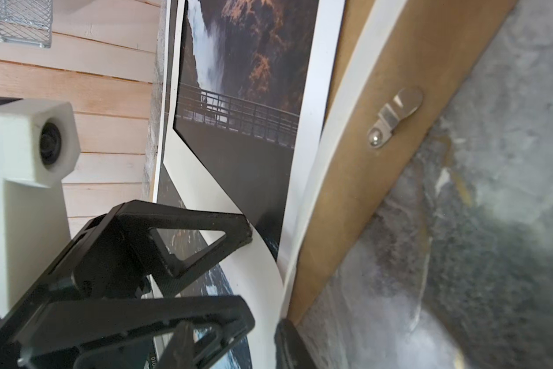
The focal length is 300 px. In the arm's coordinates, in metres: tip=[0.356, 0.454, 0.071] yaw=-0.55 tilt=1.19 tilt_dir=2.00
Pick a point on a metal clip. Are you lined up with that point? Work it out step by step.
Metal clip: at (405, 104)
Going straight down, the gripper lands at: (350, 307)
Gap right in the image ~ 0.028 m
Gap up in the image ~ 0.070 m
Image right, in the arm's axes = (cos(yaw), sin(yaw)) = (cos(-0.55), sin(-0.55)) = (0.853, -0.523)
Image up, in the arm's axes = (-sin(yaw), cos(yaw)) = (0.523, 0.853)
Move = gap right * image right + gap up * image up = 0.028 * (0.853, -0.523) + 0.070 * (0.523, 0.853) = (0.060, 0.045) m
Target = tip + move = (0.356, 0.454) + (0.060, 0.045) = (0.416, 0.499) m
Distance to move = sqrt(0.060**2 + 0.045**2) = 0.075 m
Lined up (within 0.02 m)? 0.075 >= 0.02, so no
